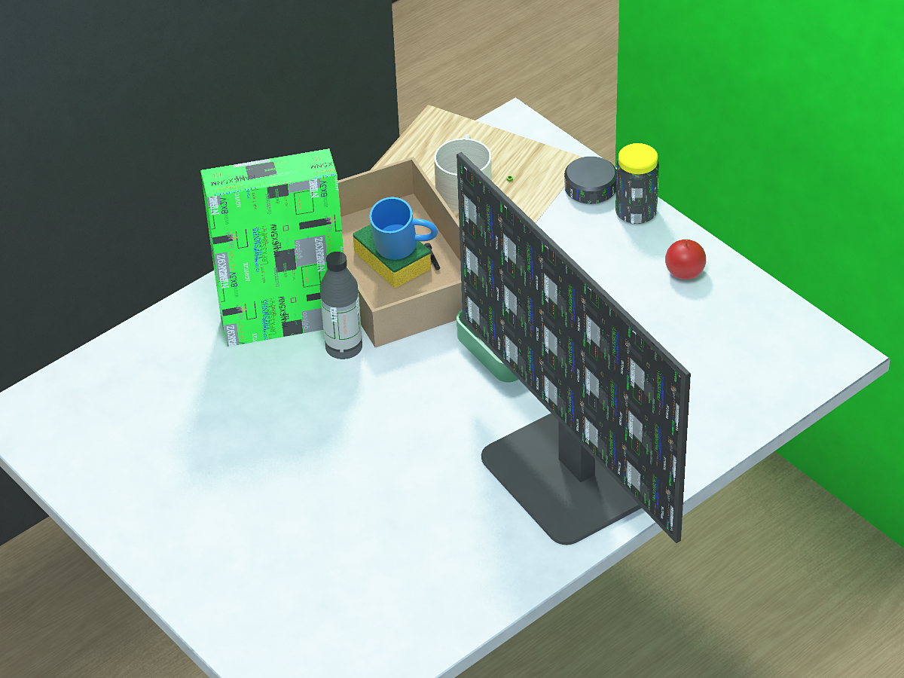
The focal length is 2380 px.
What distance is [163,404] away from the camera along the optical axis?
352.5 centimetres

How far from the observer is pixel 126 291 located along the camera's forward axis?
4.145m

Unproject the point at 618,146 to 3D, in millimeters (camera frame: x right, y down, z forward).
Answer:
(302, -349, 4306)

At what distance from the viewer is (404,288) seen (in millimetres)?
3683

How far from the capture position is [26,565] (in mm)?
4251

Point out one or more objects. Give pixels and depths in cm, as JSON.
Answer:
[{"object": "monitor", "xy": [574, 374], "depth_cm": 322.0}, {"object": "jar", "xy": [636, 183], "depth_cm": 371.2}]

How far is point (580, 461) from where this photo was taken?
3348 millimetres

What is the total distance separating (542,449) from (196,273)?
41.14 inches

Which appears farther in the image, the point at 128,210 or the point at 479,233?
the point at 128,210

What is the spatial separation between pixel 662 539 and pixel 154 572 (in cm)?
124.0

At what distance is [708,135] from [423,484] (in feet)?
3.276

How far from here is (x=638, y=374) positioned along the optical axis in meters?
3.052

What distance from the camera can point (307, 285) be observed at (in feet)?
11.668

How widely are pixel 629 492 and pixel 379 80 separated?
4.332ft

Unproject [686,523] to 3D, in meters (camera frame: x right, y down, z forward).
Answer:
(0.422, 0.333, 4.275)

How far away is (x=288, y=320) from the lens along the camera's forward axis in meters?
3.598

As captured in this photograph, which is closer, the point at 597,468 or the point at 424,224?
the point at 597,468

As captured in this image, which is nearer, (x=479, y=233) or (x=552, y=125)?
(x=479, y=233)
